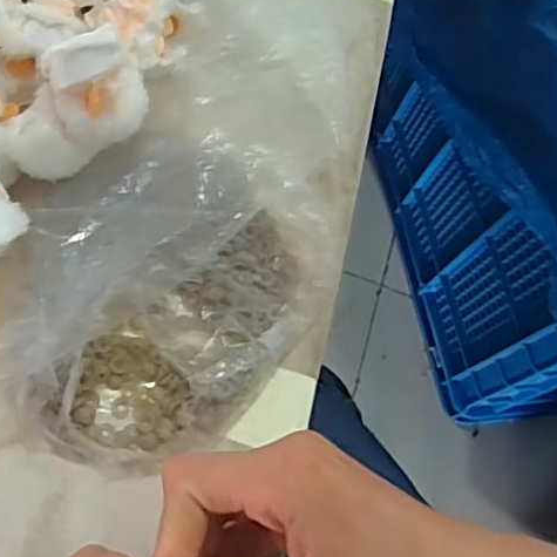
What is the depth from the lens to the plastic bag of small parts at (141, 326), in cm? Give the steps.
Opposite edges: (156, 145), (156, 466)
Real size across the view: about 15.9 cm
Apparent size = 466 - 145 = 321 px
Focal length: about 670 px
Depth = focal length * real size / apparent size = 670 * 15.9 / 321 = 33.2 cm
